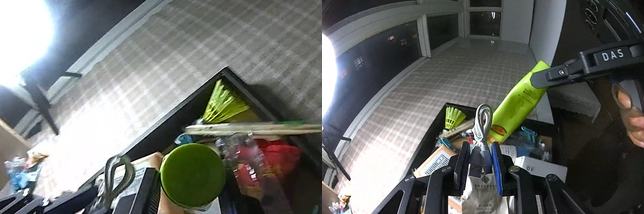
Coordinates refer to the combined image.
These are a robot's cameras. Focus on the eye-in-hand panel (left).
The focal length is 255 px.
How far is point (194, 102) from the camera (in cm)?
39.0
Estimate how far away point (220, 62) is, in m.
0.467
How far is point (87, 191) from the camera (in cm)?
18.7
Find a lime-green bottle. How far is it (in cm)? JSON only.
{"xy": [192, 176], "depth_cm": 10.1}
